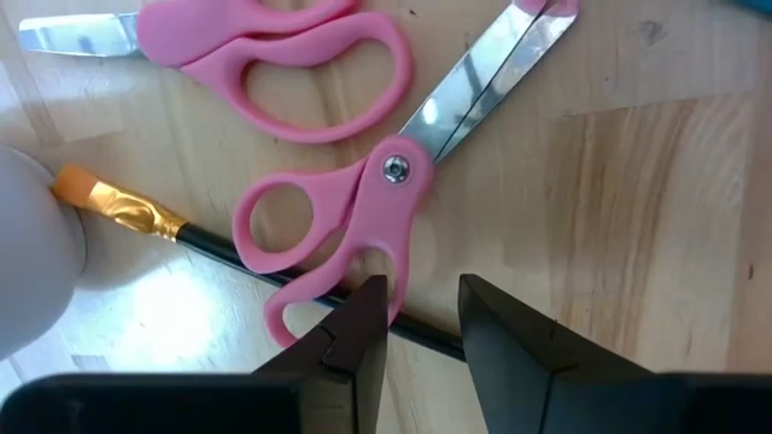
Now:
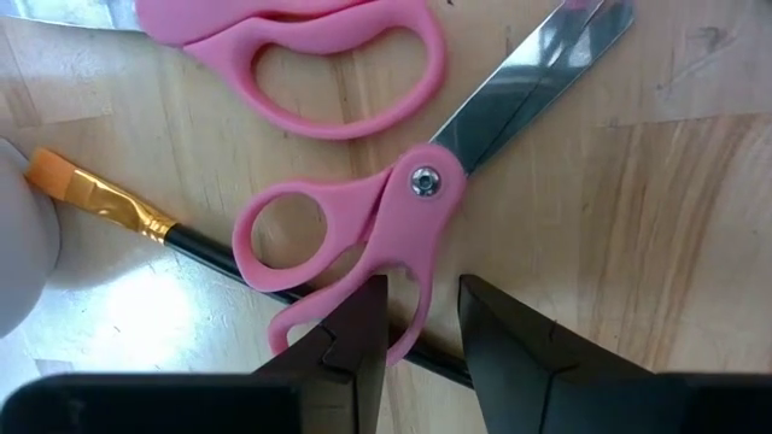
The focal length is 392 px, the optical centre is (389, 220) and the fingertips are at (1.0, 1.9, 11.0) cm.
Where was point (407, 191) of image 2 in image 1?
[380, 178]
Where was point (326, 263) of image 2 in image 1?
[314, 245]
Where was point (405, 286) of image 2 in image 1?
[385, 266]
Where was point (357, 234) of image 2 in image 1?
[340, 218]
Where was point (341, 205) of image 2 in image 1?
[324, 192]
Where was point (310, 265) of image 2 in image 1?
[300, 247]
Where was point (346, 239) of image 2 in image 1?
[331, 222]
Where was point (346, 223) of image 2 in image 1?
[330, 208]
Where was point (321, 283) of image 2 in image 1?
[310, 265]
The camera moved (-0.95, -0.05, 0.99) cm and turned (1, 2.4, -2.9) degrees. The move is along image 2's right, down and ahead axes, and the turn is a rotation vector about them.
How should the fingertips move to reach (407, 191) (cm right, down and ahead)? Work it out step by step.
Match in image 1: (380, 178)
Lens distortion: small
Without the rotation = (380, 178) rotated by (-1, -2.4, 2.9) degrees = (366, 184)
Disparity in x = 366 - 407 = -41 px
Pixels from centre = 366 - 389 = -23 px
Depth = (focal length * move right - pixels from centre * move ahead) / disparity = (392 * (-0.95) - (-23) * 0.99) / (-41) = (-372.4 - (-22.77)) / (-41) = -349.63 / (-41) = 8.5 cm
Right of the camera = (x - centre x) * depth / focal length = (407 - 389) * 8.5 / 392 = 0.4 cm
Down from the camera = (y - centre y) * depth / focal length = (191 - 220) * 8.5 / 392 = -0.6 cm
Offset = (right, down, depth) - fingertips = (0.4, -0.6, 8.5) - (1.0, 1.9, 11.0) = (-0.6, -2.5, -2.5) cm
Would closing now pinch that exact spot? no
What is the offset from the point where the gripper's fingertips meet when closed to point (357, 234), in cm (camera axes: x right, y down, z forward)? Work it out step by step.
Match in image 1: (340, 218)
Lens distortion: small
Without the rotation = (340, 218) rotated by (-1, -2.4, 2.9) degrees = (323, 222)
Disparity in x = 323 - 357 = -34 px
Pixels from centre = 323 - 389 = -66 px
Depth = (focal length * move right - pixels from centre * move ahead) / disparity = (392 * (-0.95) - (-66) * 0.99) / (-34) = (-372.4 - (-65.34)) / (-34) = -307.06 / (-34) = 9.0 cm
Right of the camera = (x - centre x) * depth / focal length = (357 - 389) * 9.0 / 392 = -0.7 cm
Down from the camera = (y - centre y) * depth / focal length = (234 - 220) * 9.0 / 392 = 0.3 cm
Offset = (right, down, depth) - fingertips = (-0.7, 0.3, 9.0) - (1.0, 1.9, 11.0) = (-1.7, -1.6, -2.0) cm
Would closing now pinch that exact spot? no
